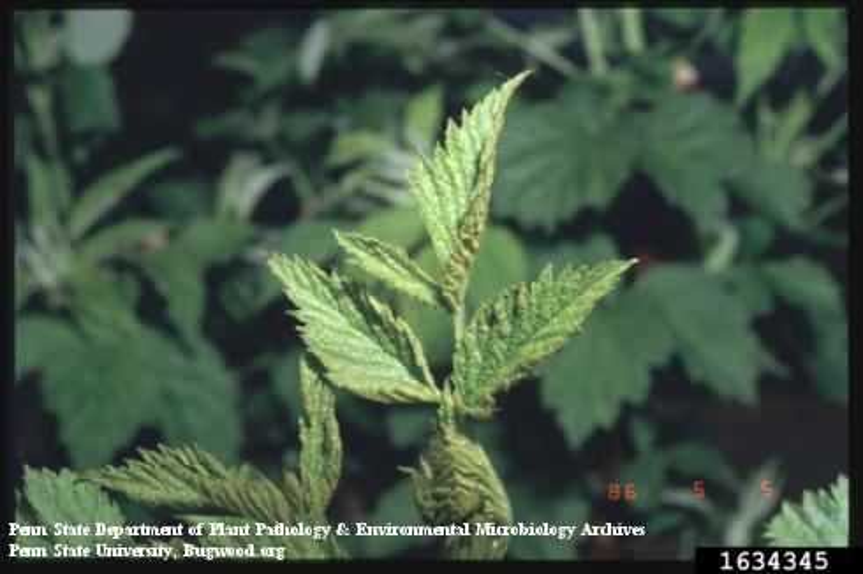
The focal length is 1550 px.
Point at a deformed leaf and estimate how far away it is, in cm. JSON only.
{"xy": [462, 187], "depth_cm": 41.4}
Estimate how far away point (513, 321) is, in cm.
41.7
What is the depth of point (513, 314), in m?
0.42
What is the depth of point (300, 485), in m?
0.42
